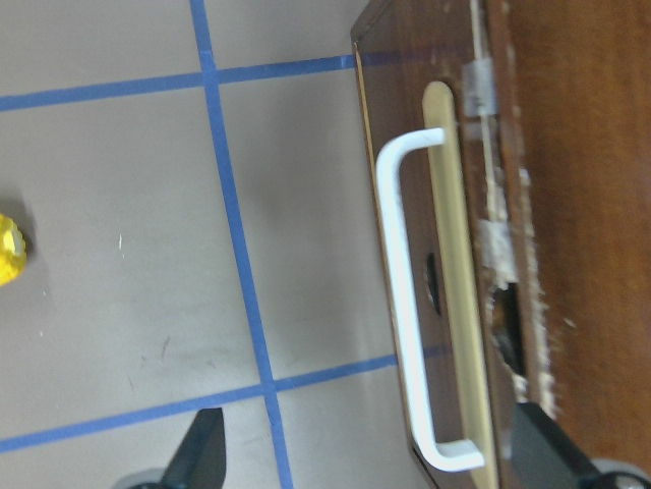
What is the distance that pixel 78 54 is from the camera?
1.057 feet

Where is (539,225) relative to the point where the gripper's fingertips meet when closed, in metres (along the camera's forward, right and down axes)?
(0.007, 0.063, -0.065)

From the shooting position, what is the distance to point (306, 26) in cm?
34.7

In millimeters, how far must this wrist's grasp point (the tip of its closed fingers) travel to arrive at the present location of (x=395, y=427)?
263

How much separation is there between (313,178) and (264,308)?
0.107 m

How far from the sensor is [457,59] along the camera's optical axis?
7.57 inches

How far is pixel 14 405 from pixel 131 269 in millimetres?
132

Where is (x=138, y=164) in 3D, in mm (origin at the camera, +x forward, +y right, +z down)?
(338, -136, -59)

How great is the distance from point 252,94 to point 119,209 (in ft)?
0.418

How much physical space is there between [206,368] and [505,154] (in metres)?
0.282

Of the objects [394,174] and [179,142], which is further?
[179,142]

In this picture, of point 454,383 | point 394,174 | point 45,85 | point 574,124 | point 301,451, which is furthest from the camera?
point 301,451

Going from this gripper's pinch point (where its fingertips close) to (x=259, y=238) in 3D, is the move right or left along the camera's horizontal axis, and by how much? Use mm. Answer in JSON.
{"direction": "left", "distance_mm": 65}

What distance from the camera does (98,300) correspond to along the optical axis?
13.61 inches

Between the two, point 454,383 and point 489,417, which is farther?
point 454,383

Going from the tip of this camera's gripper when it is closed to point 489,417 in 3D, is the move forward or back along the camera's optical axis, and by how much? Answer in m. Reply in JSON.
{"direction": "forward", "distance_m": 0.058}

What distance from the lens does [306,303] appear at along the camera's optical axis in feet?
1.226

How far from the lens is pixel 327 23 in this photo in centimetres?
34.9

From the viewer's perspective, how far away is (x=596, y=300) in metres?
0.176

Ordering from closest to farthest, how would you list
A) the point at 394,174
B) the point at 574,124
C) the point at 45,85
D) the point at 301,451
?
the point at 574,124
the point at 394,174
the point at 45,85
the point at 301,451

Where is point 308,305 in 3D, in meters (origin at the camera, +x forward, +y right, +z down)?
(0.374, -0.015, 0.047)

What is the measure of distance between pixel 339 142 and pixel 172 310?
0.180 metres

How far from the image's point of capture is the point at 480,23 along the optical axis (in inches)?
6.75

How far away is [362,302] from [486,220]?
203 mm

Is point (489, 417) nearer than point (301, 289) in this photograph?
Yes

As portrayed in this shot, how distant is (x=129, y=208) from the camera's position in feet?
1.119

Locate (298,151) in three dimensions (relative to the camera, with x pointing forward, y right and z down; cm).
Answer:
(35.7, -2.2, -7.2)
